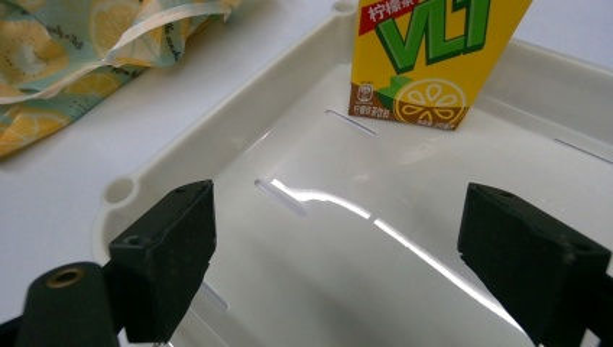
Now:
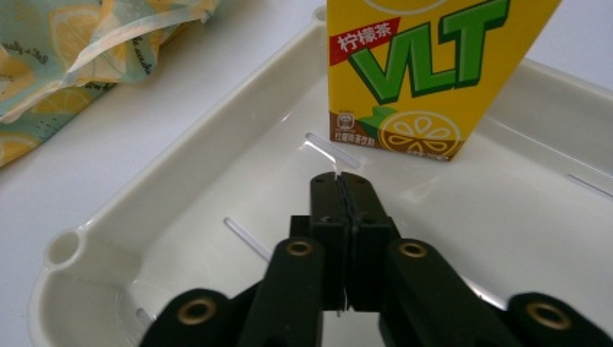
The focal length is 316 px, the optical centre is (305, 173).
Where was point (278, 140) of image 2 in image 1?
[300, 116]
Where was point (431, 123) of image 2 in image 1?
[441, 90]
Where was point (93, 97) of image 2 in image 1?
[121, 82]
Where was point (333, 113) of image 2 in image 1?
[354, 84]
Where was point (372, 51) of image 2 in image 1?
[396, 20]
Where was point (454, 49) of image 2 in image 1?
[464, 17]
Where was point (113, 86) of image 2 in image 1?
[141, 72]
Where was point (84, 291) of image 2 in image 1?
hidden
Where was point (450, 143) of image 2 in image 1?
[456, 110]
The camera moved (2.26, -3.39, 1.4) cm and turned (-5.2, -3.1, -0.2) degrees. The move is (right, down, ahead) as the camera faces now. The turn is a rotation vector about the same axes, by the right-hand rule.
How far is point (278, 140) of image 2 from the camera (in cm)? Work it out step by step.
Match in image 1: (300, 116)
Lens distortion: small
Without the rotation = (300, 116) rotated by (5.2, 3.1, 0.2) degrees = (317, 86)
Disparity in y = 86 - 140 = -54 px
Pixels from centre = 86 - 173 = -87 px
Depth = (focal length × move down - pixels from centre × move ahead) / disparity = (316 × (-3.39) - (-87) × 1.4) / (-54) = (-1071.24 - (-121.8)) / (-54) = -949.44 / (-54) = 17.6 cm
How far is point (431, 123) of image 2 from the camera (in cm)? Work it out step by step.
Match in image 1: (441, 90)
Lens distortion: small
Without the rotation = (441, 90) rotated by (5.2, 3.1, 0.2) degrees = (466, 56)
Disparity in y = 56 - 123 = -67 px
Pixels from centre = 56 - 173 = -117 px
Depth = (focal length × move down - pixels from centre × move ahead) / disparity = (316 × (-3.39) - (-117) × 1.4) / (-67) = (-1071.24 - (-163.8)) / (-67) = -907.44 / (-67) = 13.5 cm
